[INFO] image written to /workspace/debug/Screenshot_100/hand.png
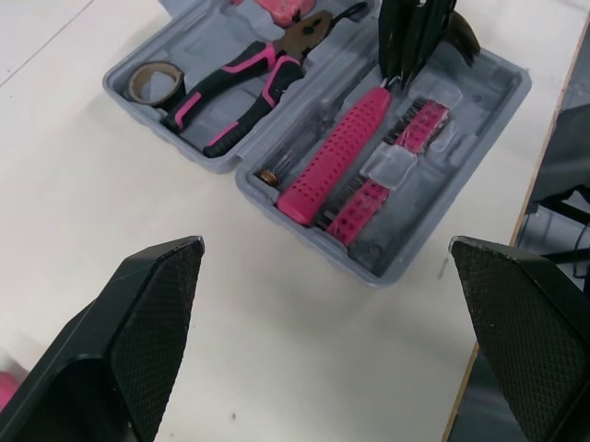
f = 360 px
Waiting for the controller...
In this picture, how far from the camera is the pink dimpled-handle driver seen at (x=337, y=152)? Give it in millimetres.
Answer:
Somewhere near 237 mm.
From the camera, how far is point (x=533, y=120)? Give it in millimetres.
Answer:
Depth: 269 mm.
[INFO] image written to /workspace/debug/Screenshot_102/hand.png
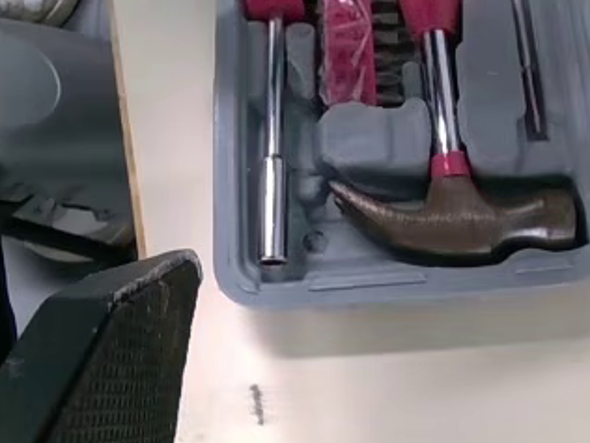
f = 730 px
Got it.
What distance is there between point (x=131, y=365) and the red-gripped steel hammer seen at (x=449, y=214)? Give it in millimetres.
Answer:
Looks like 150 mm.
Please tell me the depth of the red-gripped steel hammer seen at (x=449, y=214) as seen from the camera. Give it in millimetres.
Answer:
That's 214 mm.
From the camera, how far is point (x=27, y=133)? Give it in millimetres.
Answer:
Estimated at 366 mm.
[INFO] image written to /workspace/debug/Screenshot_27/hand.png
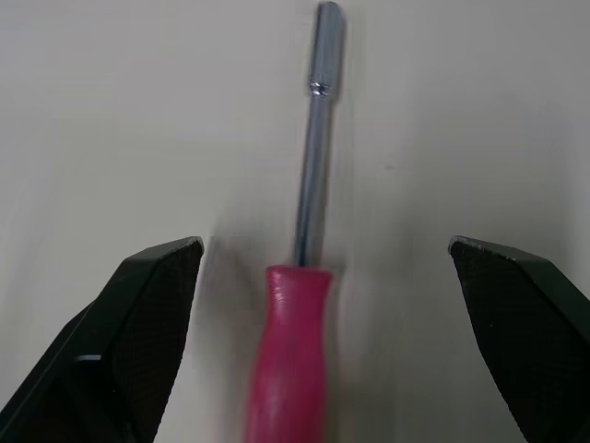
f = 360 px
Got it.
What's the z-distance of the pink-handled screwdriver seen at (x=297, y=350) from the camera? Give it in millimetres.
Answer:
That's 94 mm.
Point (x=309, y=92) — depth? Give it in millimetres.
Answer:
Roughly 121 mm.
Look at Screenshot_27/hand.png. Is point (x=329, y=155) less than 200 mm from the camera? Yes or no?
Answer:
Yes
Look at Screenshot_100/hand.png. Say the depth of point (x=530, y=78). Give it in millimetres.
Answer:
Close to 284 mm.
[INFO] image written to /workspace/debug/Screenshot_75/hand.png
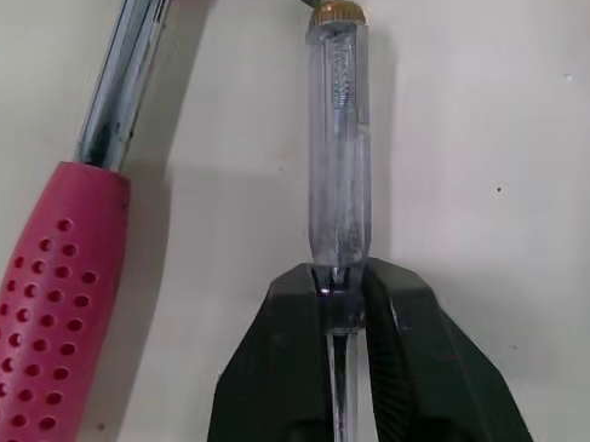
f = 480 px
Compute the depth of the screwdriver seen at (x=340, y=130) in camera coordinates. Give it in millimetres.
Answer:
I'd estimate 93 mm.
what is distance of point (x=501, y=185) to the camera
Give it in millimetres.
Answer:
102 mm.
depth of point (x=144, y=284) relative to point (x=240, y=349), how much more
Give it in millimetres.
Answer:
Point (x=144, y=284) is farther by 28 mm.
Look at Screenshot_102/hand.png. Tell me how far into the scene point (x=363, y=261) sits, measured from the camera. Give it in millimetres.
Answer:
About 219 mm from the camera.
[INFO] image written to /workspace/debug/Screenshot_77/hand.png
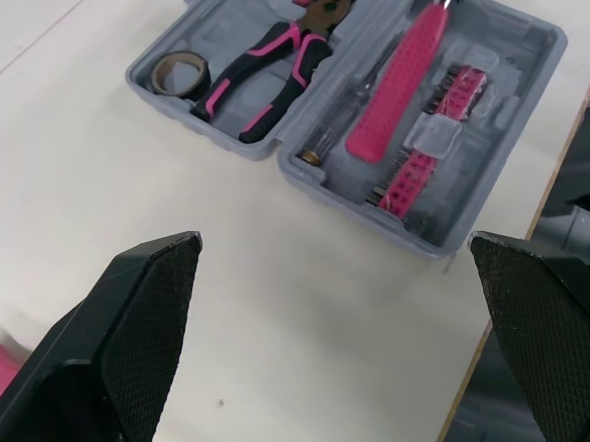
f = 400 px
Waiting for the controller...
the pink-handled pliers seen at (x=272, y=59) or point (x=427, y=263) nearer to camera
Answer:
The nearer one is point (x=427, y=263).
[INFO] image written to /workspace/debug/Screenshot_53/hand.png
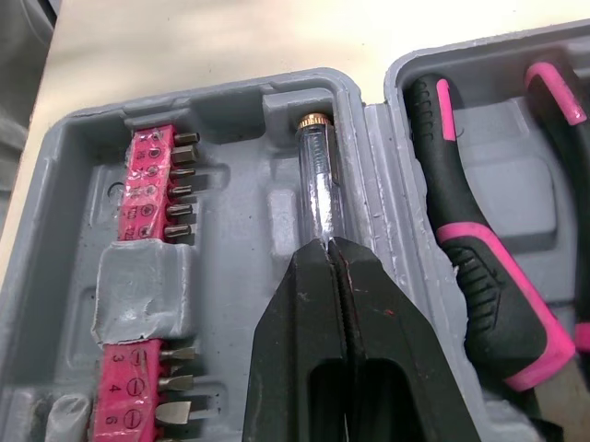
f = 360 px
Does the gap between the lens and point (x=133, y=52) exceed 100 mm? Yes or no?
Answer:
Yes
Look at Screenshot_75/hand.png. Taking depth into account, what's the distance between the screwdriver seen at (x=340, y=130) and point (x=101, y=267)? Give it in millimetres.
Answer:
That's roughly 53 mm.
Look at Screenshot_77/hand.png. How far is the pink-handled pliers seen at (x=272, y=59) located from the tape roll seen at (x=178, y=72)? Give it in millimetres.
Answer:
That's roughly 69 mm.
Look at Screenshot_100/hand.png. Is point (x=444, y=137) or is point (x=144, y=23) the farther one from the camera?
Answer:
Farther: point (x=144, y=23)
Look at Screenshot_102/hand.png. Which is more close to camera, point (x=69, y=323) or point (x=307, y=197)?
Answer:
Point (x=69, y=323) is closer.
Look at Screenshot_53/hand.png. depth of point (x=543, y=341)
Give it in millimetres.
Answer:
It's about 81 mm away.
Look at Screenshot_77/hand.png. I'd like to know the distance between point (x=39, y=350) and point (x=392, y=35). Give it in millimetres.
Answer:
About 292 mm, straight-line.
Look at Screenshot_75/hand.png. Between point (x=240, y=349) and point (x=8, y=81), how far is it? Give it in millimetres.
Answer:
About 80 mm, straight-line.
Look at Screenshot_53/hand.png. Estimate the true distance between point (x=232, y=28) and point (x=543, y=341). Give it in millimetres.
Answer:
Around 170 mm.
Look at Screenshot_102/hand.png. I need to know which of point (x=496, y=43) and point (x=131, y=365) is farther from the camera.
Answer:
Point (x=496, y=43), by depth.
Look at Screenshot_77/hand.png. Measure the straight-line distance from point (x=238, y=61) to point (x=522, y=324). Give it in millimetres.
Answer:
About 254 mm, straight-line.
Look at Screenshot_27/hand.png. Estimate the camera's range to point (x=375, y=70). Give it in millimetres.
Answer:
The depth is 124 mm.
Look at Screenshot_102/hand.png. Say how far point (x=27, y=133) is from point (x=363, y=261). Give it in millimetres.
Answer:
My estimate is 216 mm.
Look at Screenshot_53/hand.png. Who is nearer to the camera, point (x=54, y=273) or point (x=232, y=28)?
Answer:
Point (x=54, y=273), it seems.
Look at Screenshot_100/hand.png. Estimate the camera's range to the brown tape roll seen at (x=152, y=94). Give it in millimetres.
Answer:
I'd estimate 266 mm.
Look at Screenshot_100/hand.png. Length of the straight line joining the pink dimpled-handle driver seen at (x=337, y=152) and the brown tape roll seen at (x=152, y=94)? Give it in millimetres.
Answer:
Roughly 144 mm.
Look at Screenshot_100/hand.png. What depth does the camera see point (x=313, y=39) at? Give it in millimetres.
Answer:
Around 279 mm.
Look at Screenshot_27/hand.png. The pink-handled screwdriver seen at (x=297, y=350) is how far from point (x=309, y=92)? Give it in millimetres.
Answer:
It's about 82 mm.
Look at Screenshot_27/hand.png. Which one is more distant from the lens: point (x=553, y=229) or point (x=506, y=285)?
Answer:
Point (x=553, y=229), I'd say.
